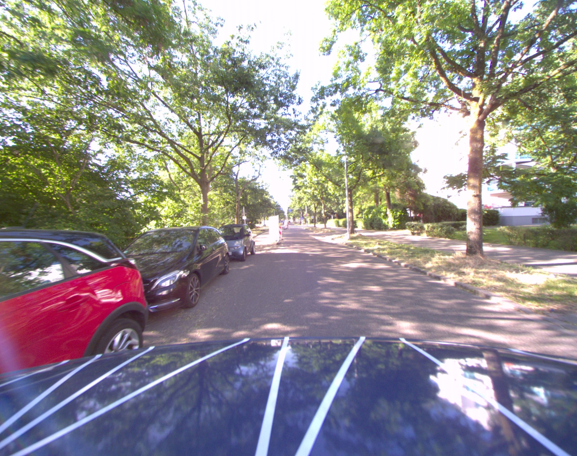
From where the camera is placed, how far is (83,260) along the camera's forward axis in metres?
2.12

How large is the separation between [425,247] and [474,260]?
5.81m

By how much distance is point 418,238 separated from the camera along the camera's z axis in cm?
1659

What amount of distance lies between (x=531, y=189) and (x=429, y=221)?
46.0 feet

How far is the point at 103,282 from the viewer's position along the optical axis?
2.19 m

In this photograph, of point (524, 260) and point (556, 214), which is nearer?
point (524, 260)

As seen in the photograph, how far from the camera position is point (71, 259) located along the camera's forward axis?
196 centimetres

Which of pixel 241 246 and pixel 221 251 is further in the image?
pixel 241 246

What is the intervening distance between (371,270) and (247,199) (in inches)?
1136

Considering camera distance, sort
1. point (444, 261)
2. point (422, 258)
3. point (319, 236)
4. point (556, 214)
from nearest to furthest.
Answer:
point (444, 261)
point (422, 258)
point (556, 214)
point (319, 236)

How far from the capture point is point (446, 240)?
1442 centimetres

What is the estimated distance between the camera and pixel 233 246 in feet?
29.3

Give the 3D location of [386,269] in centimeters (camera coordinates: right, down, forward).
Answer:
(336, 143, 775)

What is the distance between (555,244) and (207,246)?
42.5 feet

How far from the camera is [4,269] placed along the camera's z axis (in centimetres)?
151

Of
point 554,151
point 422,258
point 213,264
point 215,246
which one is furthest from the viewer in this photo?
point 554,151

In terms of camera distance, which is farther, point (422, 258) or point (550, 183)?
point (550, 183)

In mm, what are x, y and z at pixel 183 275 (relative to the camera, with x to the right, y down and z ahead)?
(-1877, 843, 4031)

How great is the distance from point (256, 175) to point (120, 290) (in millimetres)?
26488

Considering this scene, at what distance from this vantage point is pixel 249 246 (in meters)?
9.97

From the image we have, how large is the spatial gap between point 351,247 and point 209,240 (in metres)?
9.64

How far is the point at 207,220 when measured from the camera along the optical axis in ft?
49.1

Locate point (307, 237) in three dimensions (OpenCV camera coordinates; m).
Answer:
(1.98, 0.93, 23.42)
